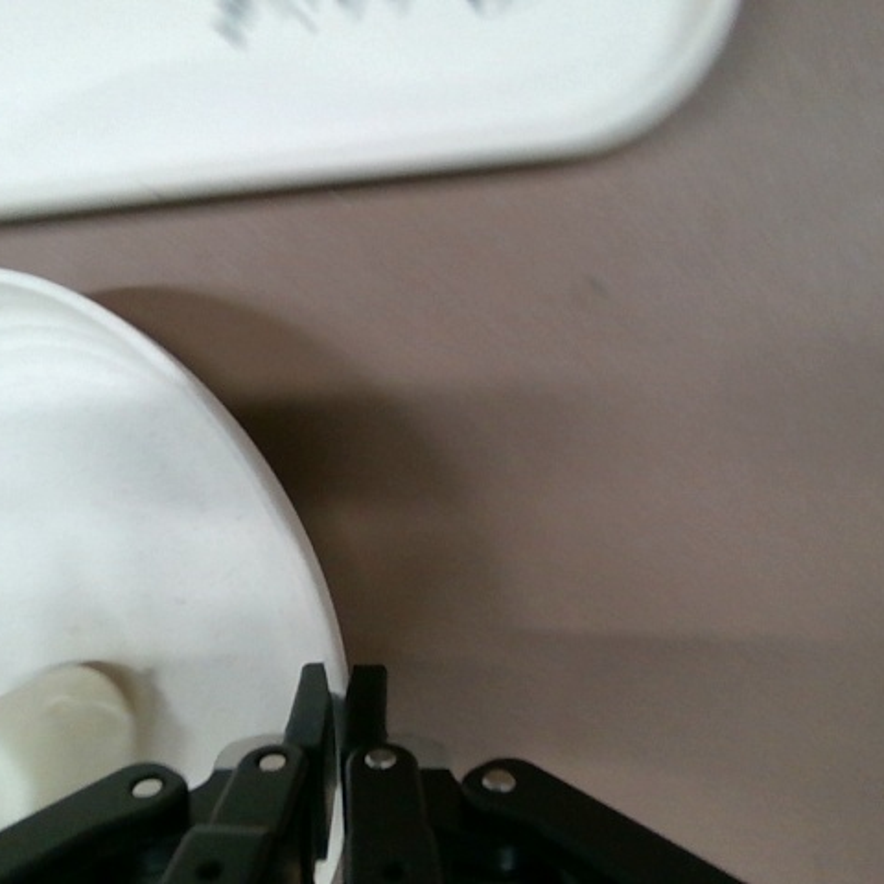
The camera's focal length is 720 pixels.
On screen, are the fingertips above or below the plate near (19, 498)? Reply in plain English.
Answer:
In the camera image, the fingertips are below the plate near (19, 498).
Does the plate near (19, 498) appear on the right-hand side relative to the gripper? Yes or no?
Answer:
No
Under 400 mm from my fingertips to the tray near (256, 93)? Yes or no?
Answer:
Yes
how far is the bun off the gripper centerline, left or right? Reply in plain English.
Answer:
The lateral offset of the bun from the gripper fingertips is 83 mm to the left.
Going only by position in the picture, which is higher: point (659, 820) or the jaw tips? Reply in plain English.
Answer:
In the picture, the jaw tips appear higher than point (659, 820).
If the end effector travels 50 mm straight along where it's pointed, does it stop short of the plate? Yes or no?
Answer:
No
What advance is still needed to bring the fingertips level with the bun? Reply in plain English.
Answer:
Along the gripper's pointing direction, the bun lies ahead of the fingertips by 18 mm.
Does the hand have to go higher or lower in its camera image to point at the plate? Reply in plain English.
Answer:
Aiming the end effector at the plate requires, in the camera image, a move up.
